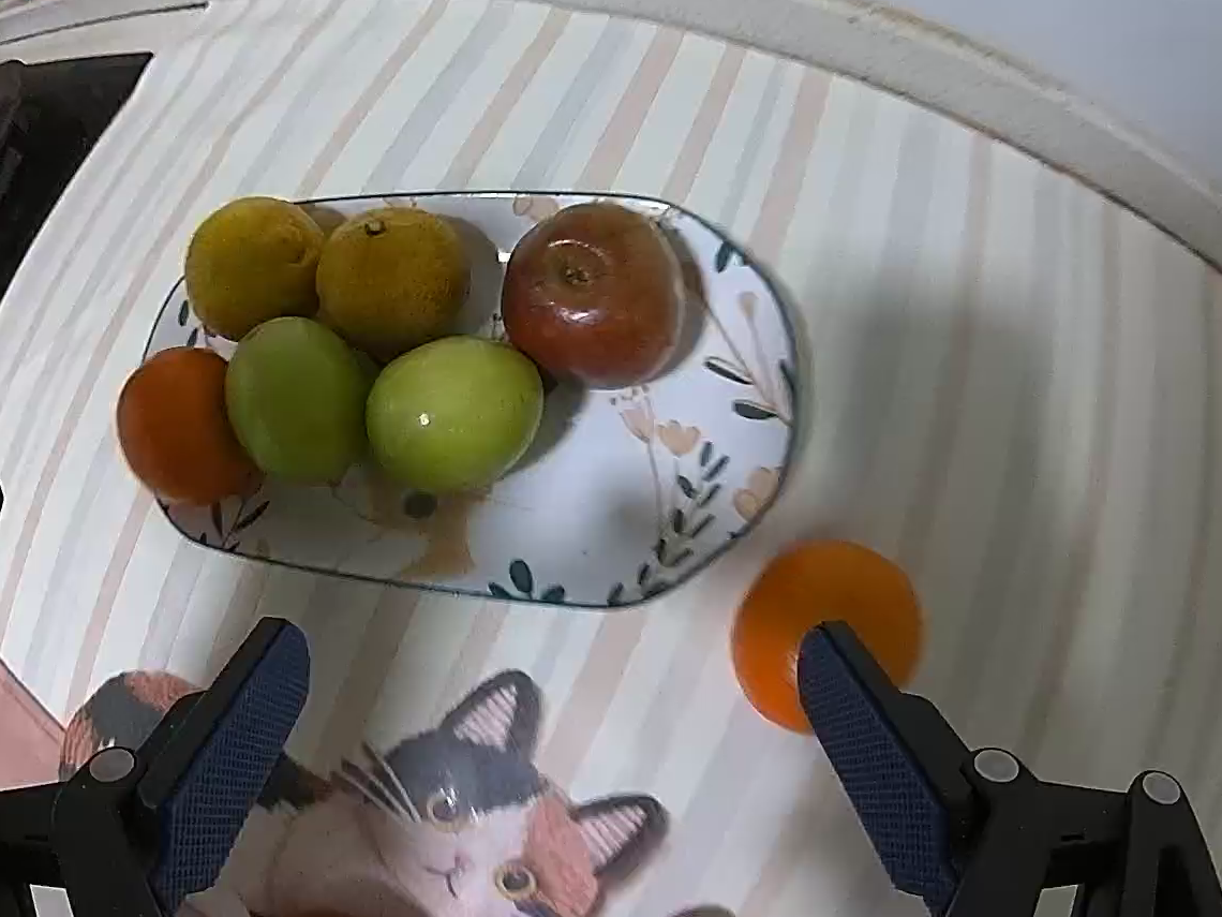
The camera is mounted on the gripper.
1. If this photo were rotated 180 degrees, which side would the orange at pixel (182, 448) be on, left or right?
right
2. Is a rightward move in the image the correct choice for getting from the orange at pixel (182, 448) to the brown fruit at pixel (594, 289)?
yes
